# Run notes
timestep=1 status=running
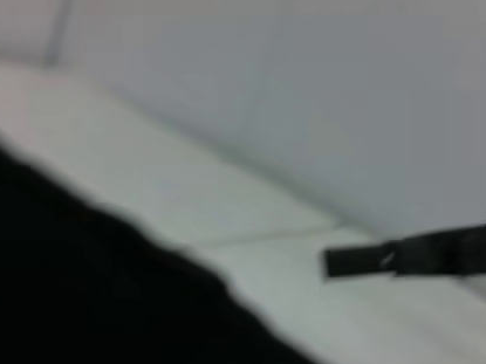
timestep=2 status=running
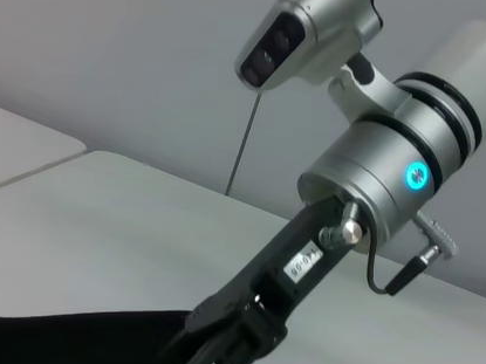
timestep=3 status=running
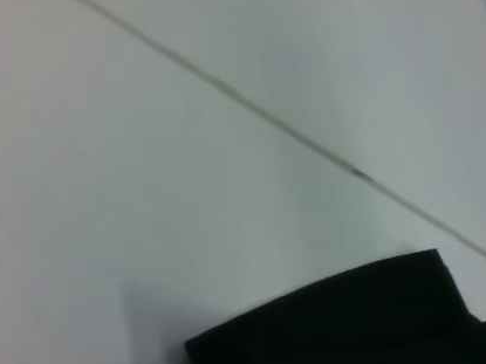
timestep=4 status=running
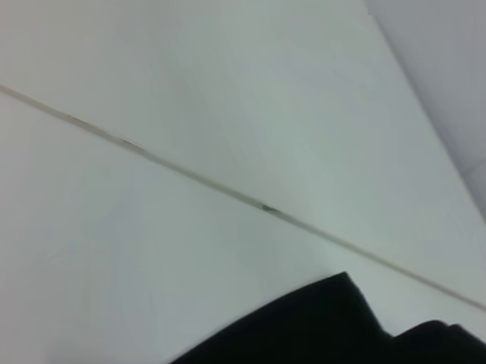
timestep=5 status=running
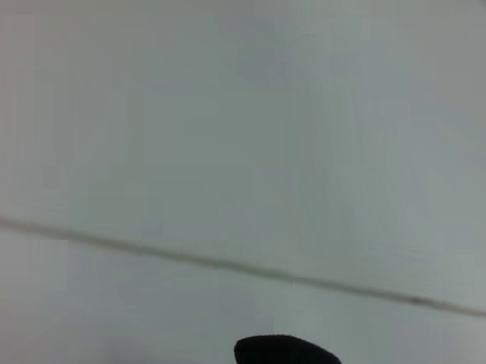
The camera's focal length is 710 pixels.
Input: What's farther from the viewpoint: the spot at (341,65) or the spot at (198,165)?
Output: The spot at (341,65).
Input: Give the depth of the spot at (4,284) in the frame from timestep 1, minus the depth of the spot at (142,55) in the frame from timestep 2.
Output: -0.347 metres.
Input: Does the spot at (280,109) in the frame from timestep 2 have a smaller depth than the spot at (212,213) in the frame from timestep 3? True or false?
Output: False.
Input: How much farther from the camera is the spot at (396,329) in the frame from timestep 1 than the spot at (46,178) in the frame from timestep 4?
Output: 0.431 metres.
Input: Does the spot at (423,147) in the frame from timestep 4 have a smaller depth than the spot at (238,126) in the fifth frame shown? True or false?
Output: False.
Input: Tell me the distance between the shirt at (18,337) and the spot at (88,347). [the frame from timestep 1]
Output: 0.044 metres.
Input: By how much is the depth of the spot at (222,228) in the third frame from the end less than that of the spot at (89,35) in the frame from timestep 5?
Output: 0.119 metres.
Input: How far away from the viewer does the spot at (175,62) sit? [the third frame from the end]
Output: 0.301 metres.
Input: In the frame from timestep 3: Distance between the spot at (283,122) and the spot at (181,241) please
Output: 0.123 metres.
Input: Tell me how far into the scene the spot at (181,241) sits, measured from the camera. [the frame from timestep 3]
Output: 0.246 metres.
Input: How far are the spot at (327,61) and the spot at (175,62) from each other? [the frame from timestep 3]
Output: 0.154 metres.
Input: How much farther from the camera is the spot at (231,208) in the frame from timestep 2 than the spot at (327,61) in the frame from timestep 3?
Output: 0.355 metres.
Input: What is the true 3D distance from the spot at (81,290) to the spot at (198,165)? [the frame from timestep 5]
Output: 0.118 metres.
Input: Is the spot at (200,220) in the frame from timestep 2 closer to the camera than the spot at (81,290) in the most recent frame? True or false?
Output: False.
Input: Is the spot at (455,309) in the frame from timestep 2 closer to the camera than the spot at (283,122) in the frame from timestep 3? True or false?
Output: False.
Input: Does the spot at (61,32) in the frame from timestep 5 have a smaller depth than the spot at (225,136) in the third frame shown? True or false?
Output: False.
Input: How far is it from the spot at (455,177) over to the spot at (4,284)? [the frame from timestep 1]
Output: 0.630 metres.
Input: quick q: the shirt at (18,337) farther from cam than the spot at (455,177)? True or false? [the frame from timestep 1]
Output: False.
